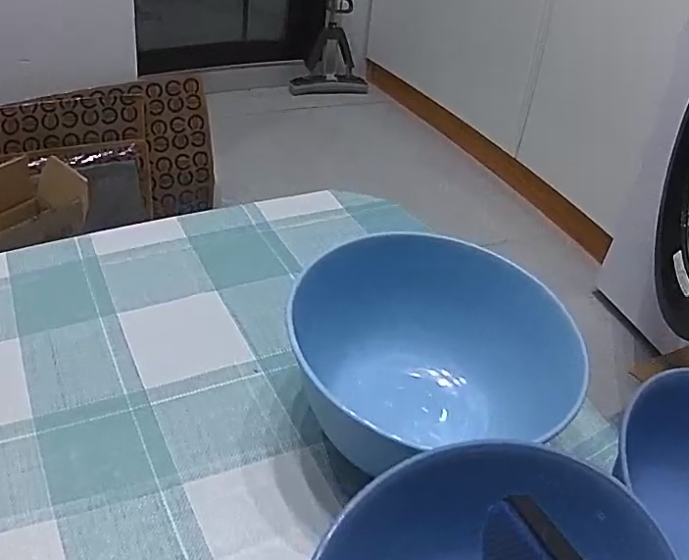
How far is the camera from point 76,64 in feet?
3.31

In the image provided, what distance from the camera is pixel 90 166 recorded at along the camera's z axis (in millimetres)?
1001

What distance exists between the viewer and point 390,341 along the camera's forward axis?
394 mm

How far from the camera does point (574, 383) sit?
0.30m

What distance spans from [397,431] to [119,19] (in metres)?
0.98

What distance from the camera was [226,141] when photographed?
63.14 inches

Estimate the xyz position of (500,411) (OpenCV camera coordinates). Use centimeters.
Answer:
(9.8, 7.9, 35.9)

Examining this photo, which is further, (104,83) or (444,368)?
(104,83)

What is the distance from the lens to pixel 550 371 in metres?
0.33

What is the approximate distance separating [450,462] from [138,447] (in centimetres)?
18.4

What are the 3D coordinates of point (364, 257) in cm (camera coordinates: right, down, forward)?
(1.2, -1.4, 36.7)

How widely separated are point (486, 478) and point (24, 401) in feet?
0.91

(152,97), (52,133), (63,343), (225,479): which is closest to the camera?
(225,479)

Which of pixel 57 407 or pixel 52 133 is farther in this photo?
pixel 52 133

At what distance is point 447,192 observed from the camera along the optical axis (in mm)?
1543

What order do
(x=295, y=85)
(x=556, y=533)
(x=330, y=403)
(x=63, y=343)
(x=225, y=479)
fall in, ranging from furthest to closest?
(x=295, y=85)
(x=63, y=343)
(x=225, y=479)
(x=330, y=403)
(x=556, y=533)

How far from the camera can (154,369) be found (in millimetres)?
373

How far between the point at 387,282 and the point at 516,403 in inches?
4.34

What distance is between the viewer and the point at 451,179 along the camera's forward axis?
5.270 ft

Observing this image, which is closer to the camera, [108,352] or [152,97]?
[108,352]

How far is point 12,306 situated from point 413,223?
13.93 inches

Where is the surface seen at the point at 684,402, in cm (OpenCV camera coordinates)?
(21.2, 6.9, 32.2)

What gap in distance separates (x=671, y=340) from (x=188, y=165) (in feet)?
3.42
